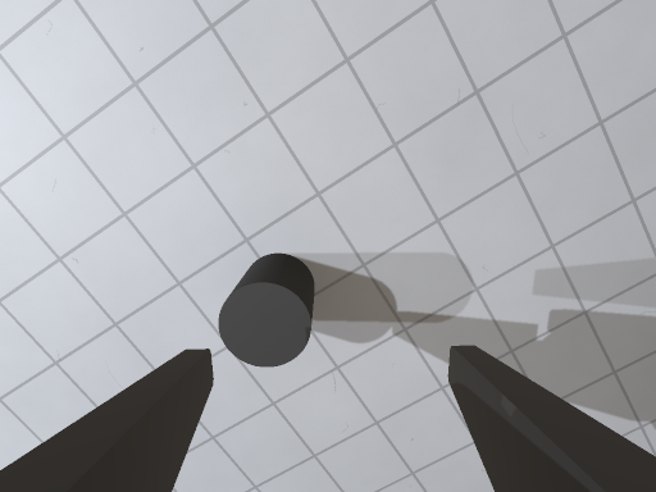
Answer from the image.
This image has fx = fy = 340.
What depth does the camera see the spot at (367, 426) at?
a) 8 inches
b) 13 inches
a
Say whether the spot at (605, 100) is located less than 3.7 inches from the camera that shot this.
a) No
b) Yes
a
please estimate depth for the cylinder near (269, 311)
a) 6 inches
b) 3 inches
a
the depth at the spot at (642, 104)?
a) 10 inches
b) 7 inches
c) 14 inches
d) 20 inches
b
